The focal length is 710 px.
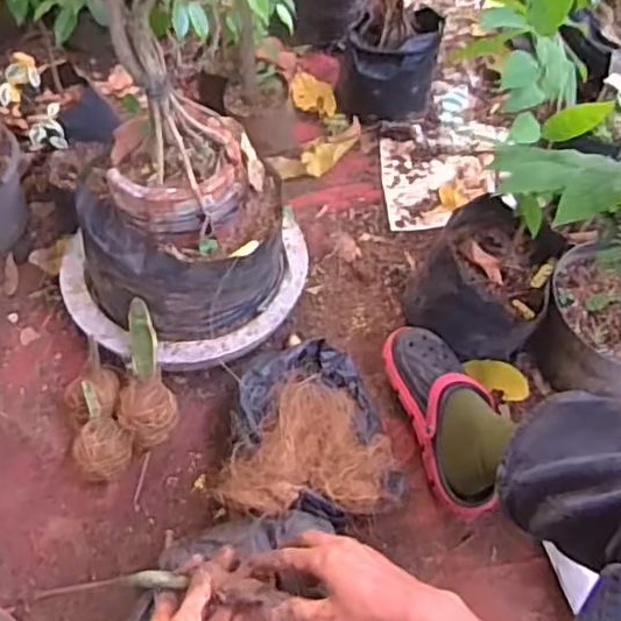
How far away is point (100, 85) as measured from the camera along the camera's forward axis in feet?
4.749

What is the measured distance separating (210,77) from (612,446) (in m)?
0.920

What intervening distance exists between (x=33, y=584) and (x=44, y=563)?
1.06 inches

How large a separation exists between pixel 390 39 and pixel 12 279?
2.566 ft

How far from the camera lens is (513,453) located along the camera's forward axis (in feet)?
2.673

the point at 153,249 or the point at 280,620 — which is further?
the point at 153,249

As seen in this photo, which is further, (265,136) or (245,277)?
(265,136)

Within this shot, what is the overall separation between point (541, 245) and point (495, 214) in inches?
2.92

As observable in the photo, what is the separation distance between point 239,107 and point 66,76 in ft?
1.029

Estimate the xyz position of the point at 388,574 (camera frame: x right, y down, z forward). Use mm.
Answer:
(63, 216, 605)

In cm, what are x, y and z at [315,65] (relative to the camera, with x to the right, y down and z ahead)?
(0.9, -50.9, 144.2)

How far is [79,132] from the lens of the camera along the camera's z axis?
4.136ft

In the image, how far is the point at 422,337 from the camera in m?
1.000

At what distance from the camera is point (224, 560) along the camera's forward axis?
689 millimetres

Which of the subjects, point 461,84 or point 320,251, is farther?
point 461,84

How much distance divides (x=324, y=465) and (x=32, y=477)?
16.02 inches

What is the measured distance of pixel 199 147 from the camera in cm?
92.1

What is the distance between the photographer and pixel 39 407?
102.7 centimetres

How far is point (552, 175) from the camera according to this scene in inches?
29.05

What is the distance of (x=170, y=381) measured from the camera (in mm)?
1032

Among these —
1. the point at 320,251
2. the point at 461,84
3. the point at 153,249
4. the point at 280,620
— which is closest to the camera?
the point at 280,620

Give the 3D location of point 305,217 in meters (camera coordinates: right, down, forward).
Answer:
(-0.009, -0.162, 1.215)

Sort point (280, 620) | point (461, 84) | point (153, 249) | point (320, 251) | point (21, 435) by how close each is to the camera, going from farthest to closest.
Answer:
point (461, 84) > point (320, 251) > point (21, 435) > point (153, 249) > point (280, 620)
